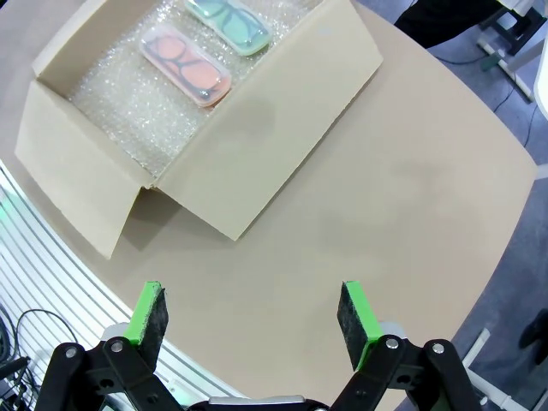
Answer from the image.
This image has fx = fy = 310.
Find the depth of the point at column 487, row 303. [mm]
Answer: 1264 millimetres.
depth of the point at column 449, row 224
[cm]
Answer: 40.8 centimetres.
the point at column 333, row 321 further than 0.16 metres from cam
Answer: Yes.
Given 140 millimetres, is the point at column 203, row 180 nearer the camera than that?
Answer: No.
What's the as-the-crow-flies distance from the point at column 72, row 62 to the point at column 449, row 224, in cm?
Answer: 60.3 centimetres.
